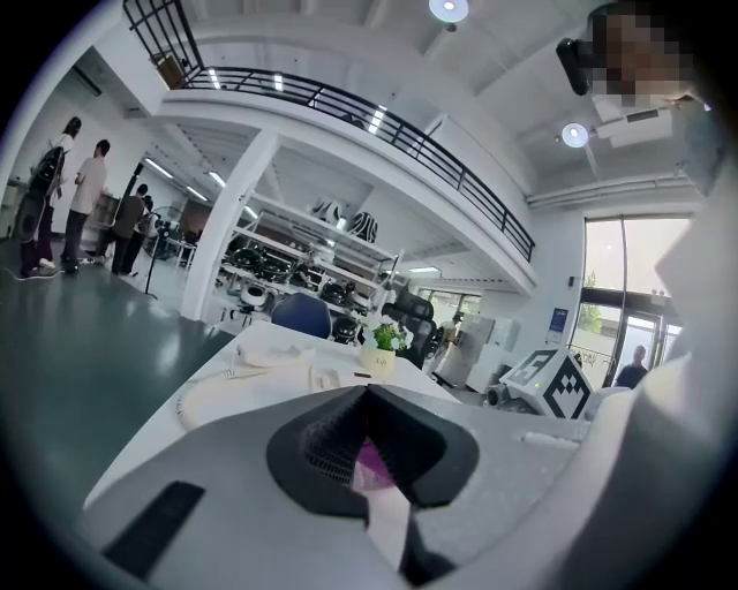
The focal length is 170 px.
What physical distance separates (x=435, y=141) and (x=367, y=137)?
1333mm

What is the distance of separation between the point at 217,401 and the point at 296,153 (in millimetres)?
3201

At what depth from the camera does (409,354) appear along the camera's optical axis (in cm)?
137.6

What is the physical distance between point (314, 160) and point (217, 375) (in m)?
3.044

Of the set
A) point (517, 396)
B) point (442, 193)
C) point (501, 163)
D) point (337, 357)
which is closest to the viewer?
point (517, 396)

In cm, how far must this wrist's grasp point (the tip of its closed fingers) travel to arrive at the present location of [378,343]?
45.5

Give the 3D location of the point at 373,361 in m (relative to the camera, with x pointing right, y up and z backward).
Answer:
(0.019, -0.215, -0.562)

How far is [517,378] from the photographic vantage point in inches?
5.66

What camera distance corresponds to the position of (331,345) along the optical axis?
0.658 meters

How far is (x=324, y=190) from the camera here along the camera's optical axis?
3050mm

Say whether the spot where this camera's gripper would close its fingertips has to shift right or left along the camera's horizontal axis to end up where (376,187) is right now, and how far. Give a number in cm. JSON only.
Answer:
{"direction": "right", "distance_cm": 11.2}

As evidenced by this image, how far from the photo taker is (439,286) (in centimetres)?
480.4

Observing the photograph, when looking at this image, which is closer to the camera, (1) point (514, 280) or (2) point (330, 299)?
(2) point (330, 299)

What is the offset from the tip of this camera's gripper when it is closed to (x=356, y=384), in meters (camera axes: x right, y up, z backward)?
(-0.027, -0.111, -0.197)

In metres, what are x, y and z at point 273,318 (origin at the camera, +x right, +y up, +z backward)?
(-0.647, -0.151, -1.121)

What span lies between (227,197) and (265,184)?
2235 mm

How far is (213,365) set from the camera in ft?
0.844

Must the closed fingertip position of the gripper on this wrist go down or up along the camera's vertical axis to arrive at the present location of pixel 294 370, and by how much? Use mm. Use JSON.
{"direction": "down", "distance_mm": 123}

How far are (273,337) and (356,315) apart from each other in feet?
5.005

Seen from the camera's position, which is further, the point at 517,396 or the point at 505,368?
the point at 505,368

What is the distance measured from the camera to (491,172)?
2.613m

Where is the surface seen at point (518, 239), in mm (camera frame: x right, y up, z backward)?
(3183, 1224, -2897)

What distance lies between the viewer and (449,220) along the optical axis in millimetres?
2167

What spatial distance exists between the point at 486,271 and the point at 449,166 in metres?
2.463

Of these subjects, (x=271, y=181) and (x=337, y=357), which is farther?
(x=271, y=181)

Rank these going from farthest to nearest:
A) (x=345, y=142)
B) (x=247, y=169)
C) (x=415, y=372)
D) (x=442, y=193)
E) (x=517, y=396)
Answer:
1. (x=442, y=193)
2. (x=345, y=142)
3. (x=247, y=169)
4. (x=415, y=372)
5. (x=517, y=396)

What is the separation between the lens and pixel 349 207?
342.4cm
